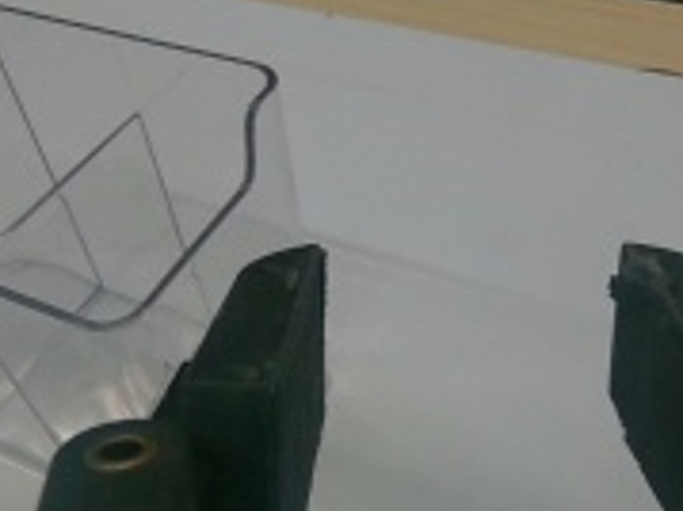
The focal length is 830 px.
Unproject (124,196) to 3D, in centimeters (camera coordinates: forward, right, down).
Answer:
(19.3, -4.9, -1.4)

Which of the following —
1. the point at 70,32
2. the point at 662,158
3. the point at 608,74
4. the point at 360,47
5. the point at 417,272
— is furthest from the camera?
the point at 360,47

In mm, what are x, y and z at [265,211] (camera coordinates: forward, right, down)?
(175, -16, -9)

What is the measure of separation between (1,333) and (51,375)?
13 millimetres

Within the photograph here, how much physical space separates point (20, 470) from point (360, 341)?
0.324 ft

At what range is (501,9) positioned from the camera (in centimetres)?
39.7

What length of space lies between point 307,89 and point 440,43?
0.06 m

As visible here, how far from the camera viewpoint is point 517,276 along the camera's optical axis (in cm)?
25.8

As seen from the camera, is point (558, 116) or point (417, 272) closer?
point (417, 272)

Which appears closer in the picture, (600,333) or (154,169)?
(154,169)

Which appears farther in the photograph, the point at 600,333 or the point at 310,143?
the point at 310,143

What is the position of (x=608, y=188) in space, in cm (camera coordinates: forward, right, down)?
(28.0, 9.2, -2.3)

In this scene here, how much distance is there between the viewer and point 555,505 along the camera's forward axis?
0.673 ft

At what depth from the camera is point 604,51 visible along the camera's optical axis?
1.196 feet

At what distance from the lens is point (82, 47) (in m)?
0.19

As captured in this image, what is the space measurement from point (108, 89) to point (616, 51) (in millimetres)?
251

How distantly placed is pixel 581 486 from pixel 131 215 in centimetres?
13.0

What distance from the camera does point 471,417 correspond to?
22.5 cm

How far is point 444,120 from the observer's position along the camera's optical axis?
31.5 centimetres

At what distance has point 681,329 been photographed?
0.08 m

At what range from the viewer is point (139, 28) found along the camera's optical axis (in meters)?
0.38

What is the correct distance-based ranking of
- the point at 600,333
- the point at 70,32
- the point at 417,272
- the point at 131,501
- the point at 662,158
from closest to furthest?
the point at 131,501 → the point at 70,32 → the point at 600,333 → the point at 417,272 → the point at 662,158

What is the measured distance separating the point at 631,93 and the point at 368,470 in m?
0.19
